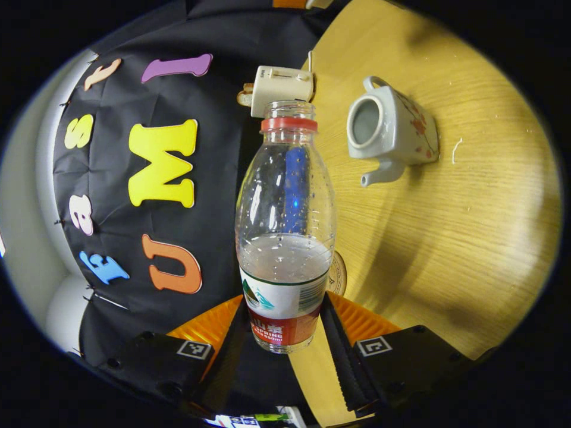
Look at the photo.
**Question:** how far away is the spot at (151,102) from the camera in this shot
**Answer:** 44.5 centimeters.

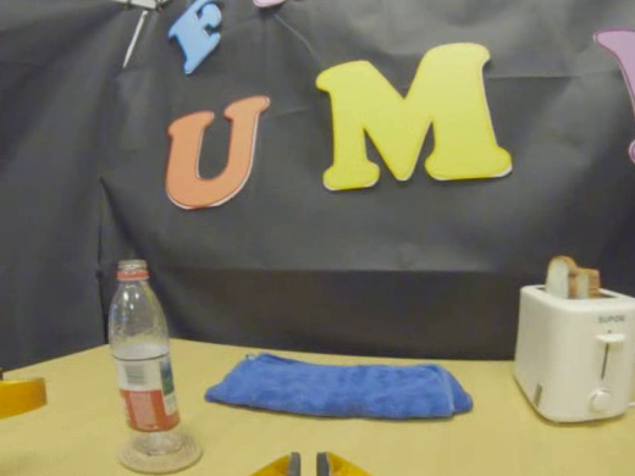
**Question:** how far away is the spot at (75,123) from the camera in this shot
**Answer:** 124.6 centimeters.

